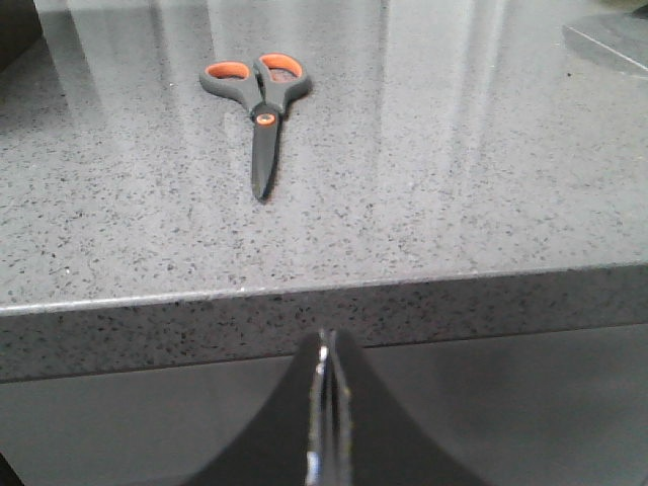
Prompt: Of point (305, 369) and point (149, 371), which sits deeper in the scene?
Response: point (149, 371)

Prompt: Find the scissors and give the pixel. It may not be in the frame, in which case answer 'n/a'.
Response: (258, 106)

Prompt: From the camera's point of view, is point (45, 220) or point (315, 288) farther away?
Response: point (45, 220)

